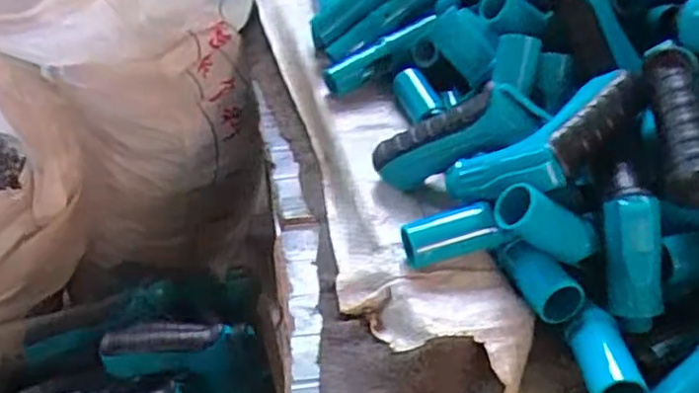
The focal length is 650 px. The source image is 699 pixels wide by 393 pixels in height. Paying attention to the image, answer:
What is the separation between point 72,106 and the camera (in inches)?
30.23

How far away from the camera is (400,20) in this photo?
59.8 cm

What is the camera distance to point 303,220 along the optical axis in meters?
0.517

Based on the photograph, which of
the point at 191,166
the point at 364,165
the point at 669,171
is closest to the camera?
the point at 669,171

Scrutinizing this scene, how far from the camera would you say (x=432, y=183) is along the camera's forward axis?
0.475 m

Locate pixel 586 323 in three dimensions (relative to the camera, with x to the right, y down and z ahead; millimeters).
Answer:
(146, 78, 397)

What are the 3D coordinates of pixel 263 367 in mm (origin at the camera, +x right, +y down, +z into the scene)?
(-84, 167, 631)

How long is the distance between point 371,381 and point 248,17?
0.486 metres

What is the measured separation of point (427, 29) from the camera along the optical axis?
0.574m

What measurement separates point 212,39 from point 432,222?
0.367 meters

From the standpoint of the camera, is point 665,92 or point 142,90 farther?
point 142,90

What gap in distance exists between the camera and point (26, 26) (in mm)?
528

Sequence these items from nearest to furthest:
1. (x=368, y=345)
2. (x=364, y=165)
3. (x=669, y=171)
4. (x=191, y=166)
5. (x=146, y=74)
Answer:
1. (x=669, y=171)
2. (x=368, y=345)
3. (x=364, y=165)
4. (x=146, y=74)
5. (x=191, y=166)

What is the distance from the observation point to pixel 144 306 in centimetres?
63.7

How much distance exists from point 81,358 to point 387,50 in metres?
0.408

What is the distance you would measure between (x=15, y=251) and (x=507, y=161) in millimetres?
609

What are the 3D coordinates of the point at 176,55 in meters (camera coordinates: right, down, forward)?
(-0.177, -0.143, 0.660)

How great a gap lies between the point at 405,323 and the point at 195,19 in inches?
15.13

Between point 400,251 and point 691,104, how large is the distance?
0.198 meters

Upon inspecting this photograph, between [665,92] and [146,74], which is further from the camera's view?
[146,74]

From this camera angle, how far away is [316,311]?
17.67 inches

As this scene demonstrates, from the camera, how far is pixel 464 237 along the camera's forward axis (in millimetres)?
419

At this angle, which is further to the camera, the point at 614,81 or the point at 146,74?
the point at 146,74
